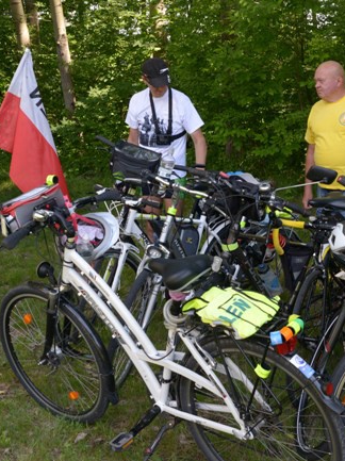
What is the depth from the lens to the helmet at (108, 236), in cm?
324.6
